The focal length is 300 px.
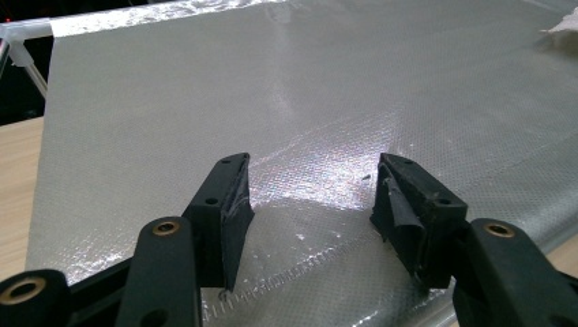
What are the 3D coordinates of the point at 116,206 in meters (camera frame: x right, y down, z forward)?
(-0.090, 0.022, 0.153)

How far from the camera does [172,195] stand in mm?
161

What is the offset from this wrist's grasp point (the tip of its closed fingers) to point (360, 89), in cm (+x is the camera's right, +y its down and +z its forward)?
(4.6, -6.6, 11.8)

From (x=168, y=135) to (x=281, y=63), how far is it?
0.119 m

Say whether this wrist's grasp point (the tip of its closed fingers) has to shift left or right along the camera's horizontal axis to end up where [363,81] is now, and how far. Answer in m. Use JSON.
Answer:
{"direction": "right", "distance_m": 0.051}

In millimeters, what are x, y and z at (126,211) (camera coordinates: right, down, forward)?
(-83, 24, 150)

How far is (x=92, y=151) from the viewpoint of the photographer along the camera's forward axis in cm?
18.2

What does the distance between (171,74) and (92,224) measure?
0.483ft

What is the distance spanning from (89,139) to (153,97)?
0.055m

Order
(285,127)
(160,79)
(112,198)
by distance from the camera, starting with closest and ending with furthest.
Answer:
(112,198)
(285,127)
(160,79)

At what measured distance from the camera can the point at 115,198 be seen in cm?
15.9

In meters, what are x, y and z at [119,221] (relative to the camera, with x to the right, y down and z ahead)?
(-0.082, 0.028, 0.143)

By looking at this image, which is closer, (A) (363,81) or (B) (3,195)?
(A) (363,81)

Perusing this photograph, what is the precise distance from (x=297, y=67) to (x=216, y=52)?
3.08 inches

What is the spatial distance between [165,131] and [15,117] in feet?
5.329

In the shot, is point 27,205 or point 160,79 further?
point 27,205

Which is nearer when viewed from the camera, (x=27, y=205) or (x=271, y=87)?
(x=271, y=87)

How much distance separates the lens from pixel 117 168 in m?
0.174

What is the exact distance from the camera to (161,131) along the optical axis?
0.197m

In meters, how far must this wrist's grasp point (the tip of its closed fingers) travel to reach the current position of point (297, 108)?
0.113

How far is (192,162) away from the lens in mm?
176

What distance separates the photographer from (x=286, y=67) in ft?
0.837

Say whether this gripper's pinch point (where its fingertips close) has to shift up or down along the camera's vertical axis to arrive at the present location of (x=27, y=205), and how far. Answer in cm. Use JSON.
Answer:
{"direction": "down", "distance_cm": 3.9}

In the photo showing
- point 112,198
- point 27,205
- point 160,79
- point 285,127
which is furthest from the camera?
point 27,205

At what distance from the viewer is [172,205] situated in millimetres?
154

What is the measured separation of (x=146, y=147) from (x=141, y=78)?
84 mm

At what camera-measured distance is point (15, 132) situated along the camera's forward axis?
41.7cm
